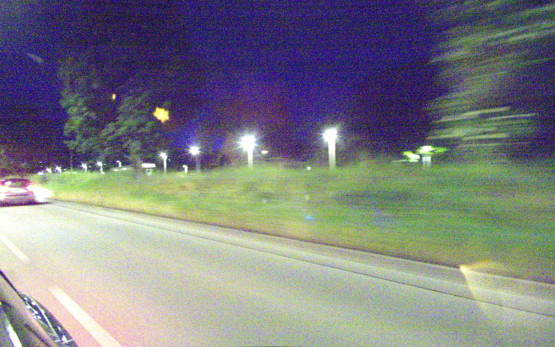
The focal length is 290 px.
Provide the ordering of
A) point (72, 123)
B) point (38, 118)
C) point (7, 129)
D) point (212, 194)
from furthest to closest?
point (38, 118) → point (7, 129) → point (72, 123) → point (212, 194)

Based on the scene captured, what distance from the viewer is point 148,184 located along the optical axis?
16031mm

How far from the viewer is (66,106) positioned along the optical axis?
17.4 meters

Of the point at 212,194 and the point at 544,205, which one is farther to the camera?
the point at 212,194

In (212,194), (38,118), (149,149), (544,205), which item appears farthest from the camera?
(38,118)

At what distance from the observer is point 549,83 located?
5.67 m

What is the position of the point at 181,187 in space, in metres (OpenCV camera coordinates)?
(-4.27, 0.67, 13.41)

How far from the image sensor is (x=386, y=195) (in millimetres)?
6691

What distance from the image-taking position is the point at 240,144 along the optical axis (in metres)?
36.4

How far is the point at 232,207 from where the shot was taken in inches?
364

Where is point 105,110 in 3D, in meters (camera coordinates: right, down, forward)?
(-10.96, -3.94, 18.85)

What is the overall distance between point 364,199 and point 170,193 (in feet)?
30.9

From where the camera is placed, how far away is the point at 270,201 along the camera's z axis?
861 centimetres

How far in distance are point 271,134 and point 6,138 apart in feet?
109

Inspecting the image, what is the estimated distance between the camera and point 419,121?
3030 centimetres

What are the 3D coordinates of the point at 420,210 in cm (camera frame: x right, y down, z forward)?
(296, 75, 580)

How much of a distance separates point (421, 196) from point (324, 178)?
9.21 feet

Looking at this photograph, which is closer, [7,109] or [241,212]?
[241,212]

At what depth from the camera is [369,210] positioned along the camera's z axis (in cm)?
659

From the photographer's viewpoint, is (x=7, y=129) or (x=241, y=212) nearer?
(x=241, y=212)

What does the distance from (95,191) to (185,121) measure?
6118mm

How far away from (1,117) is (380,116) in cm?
4790

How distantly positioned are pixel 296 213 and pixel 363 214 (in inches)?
61.0
